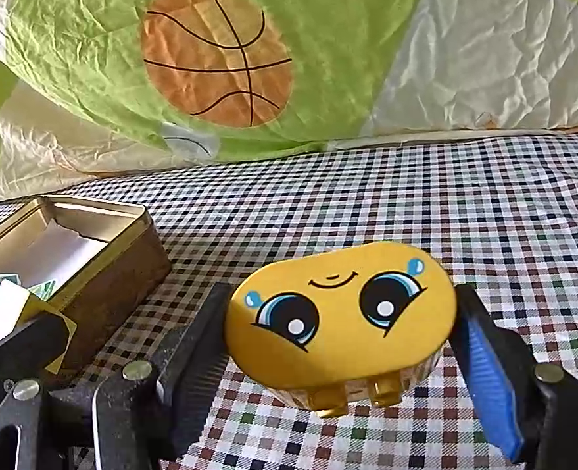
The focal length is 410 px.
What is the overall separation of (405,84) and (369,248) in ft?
0.942

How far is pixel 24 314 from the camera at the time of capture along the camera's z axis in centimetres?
12.8

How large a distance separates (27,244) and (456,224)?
1.349 ft

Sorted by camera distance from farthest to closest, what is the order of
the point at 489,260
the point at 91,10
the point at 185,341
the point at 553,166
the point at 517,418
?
the point at 91,10 → the point at 553,166 → the point at 489,260 → the point at 185,341 → the point at 517,418

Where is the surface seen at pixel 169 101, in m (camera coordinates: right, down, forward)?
(-0.128, -0.135, 0.393)

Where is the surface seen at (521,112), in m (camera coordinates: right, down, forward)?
(0.226, -0.116, 0.335)

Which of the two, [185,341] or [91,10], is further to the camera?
[91,10]

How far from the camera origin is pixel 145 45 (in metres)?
0.360

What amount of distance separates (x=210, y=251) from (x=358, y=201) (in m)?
0.126

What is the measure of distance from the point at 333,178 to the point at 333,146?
0.165 feet

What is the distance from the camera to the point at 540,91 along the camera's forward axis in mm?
316

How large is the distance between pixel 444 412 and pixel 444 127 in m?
0.294

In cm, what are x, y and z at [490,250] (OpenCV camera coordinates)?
(13.1, 1.3, 24.2)

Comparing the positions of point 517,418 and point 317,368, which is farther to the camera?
point 317,368

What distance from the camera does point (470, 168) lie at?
330 millimetres

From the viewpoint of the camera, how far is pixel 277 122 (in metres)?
0.392

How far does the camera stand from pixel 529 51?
0.297 meters

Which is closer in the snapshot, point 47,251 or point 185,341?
point 185,341

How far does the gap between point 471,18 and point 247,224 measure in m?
0.270

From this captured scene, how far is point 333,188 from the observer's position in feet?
1.166

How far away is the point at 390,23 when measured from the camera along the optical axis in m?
0.313

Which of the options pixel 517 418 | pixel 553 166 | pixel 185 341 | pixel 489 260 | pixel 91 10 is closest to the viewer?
pixel 517 418

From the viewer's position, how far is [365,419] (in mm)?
169
